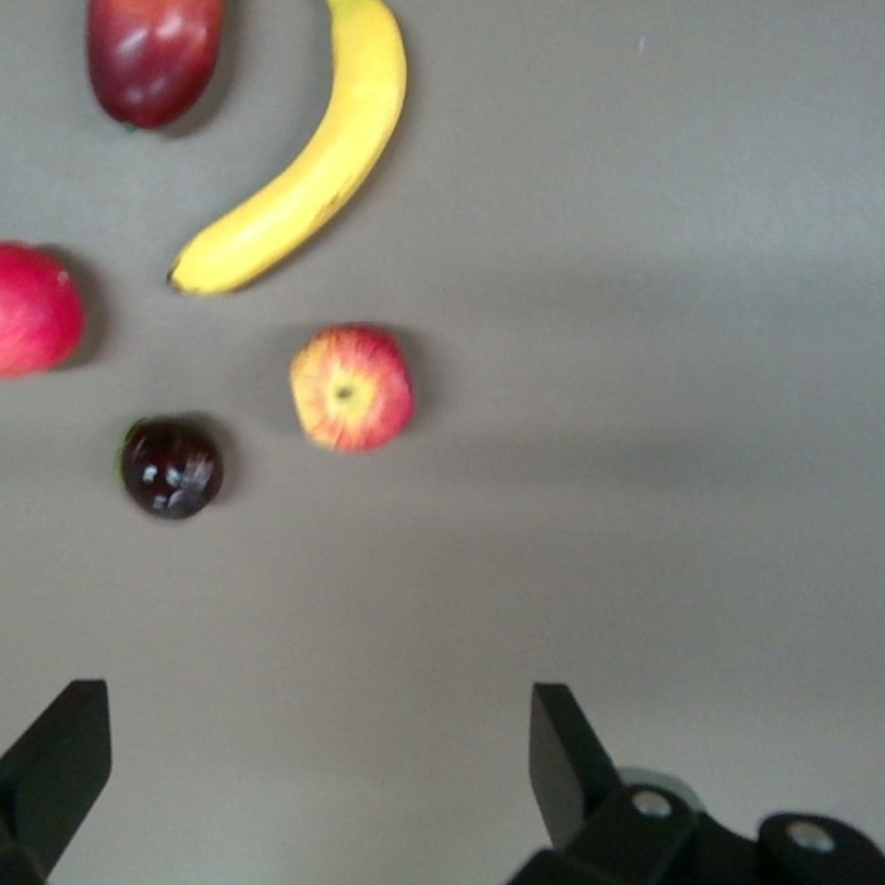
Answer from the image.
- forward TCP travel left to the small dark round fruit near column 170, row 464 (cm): 24.4
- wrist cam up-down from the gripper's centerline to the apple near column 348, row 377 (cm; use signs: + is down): -8.1
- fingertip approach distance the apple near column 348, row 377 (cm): 21.5
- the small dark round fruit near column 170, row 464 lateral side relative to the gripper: left
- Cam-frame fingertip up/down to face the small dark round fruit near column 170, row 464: up
